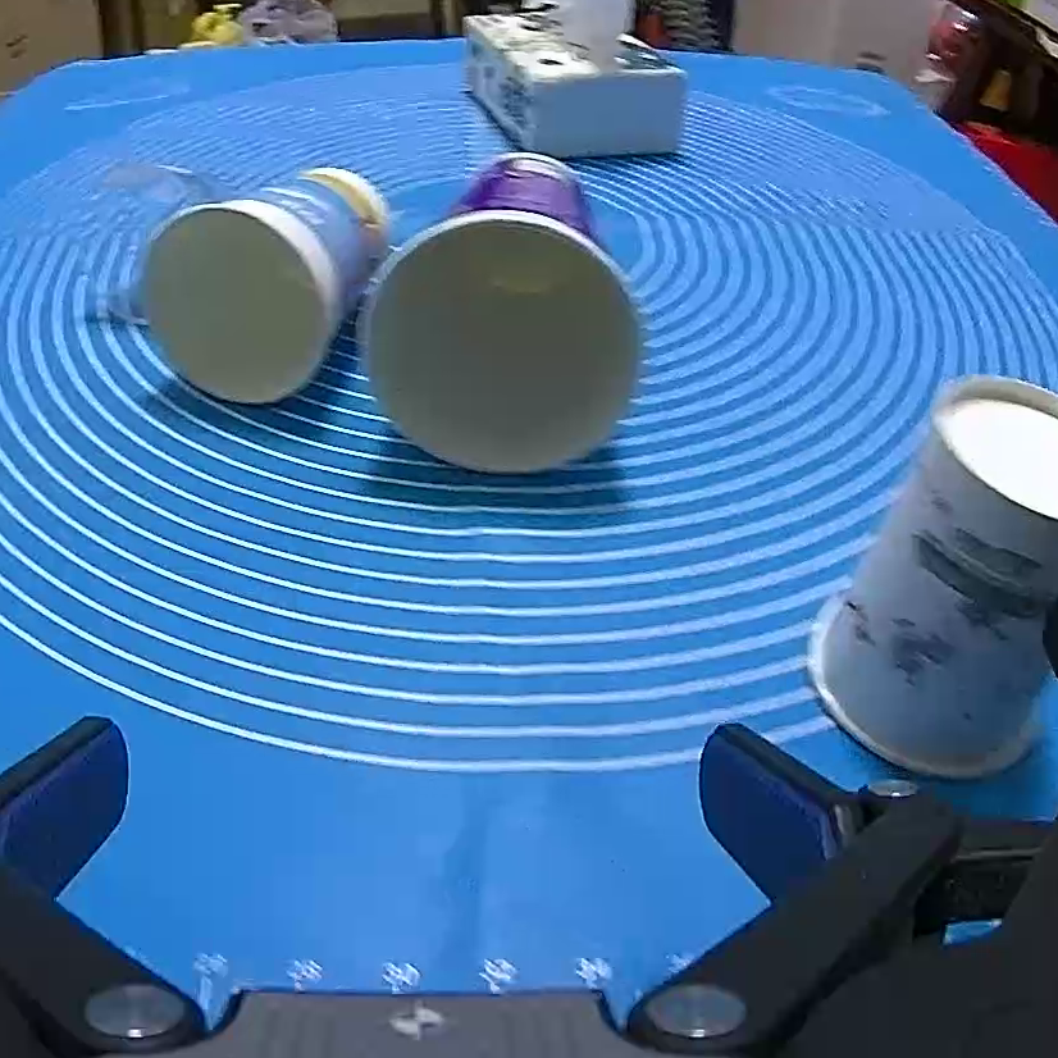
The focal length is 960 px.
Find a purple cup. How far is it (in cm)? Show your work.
Location: (502, 358)
Opposite edges: (359, 342), (642, 342)
Size in pixels = 642 - 359 = 283 px
Actual size ~ 8.0 cm
Depth = focal length * actual size / size in pixels = 960 * 8.0 / 283 = 27.1 cm
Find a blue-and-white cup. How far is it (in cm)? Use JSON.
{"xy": [252, 293], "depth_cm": 29.5}
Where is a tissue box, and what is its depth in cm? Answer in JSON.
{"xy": [573, 82], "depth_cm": 45.3}
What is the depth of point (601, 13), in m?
0.45
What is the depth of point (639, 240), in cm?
41.2
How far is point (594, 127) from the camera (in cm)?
47.1
